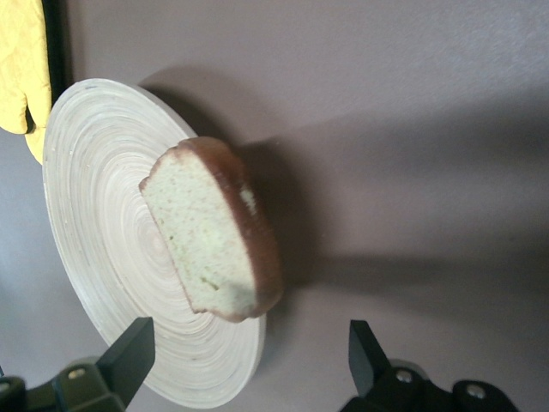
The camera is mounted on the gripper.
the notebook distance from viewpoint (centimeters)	Not in frame.
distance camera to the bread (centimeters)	19.0
